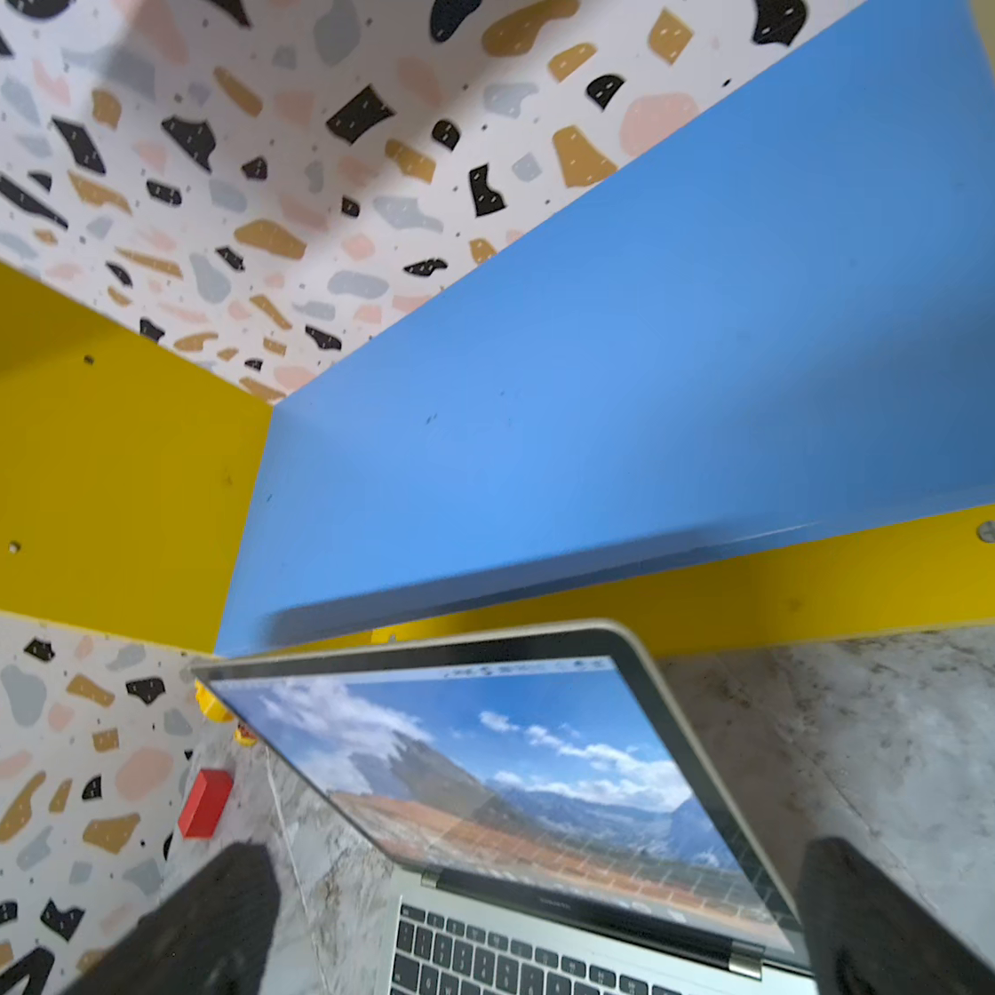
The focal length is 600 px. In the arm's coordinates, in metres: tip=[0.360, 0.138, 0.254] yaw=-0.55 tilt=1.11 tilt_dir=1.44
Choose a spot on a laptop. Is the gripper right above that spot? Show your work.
Laptop: pixel (595, 930)
Where the gripper would land: (782, 874)
Error right in the image ≈ -0.158 m
Error up in the image ≈ -0.025 m
Image right, in the arm's axes = (cos(yaw), sin(yaw)) = (cos(-0.55), sin(-0.55)) = (0.853, -0.523)
Image up, in the arm's axes = (-sin(yaw), cos(yaw)) = (0.523, 0.853)
Move = error right × image right + error up × image up = -0.158 × (0.853, -0.523) + (-0.025) × (0.523, 0.853) = (-0.148, 0.061) m
Goal = tip + move = (0.360, 0.138) + (-0.148, 0.061) = (0.212, 0.199) m
Distance to move = √((-0.148)² + 0.061²) = 0.160 m
Lined up (within 0.02 m)? 0.160 ≥ 0.02, so no
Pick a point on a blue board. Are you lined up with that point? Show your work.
Blue board: pixel (774, 349)
Where the gripper would land: (782, 874)
Error right in the image ≈ 0.030 m
Error up in the image ≈ 0.154 m
Image right, in the arm's axes = (cos(yaw), sin(yaw)) = (cos(-0.55), sin(-0.55)) = (0.853, -0.523)
Image up, in the arm's axes = (-sin(yaw), cos(yaw)) = (0.523, 0.853)
Move = error right × image right + error up × image up = 0.030 × (0.853, -0.523) + 0.154 × (0.523, 0.853) = (0.106, 0.116) m
Goal = tip + move = (0.360, 0.138) + (0.106, 0.116) = (0.466, 0.254) m
Distance to move = √(0.106² + 0.116²) = 0.157 m
Lined up (within 0.02 m)? 0.157 ≥ 0.02, so no
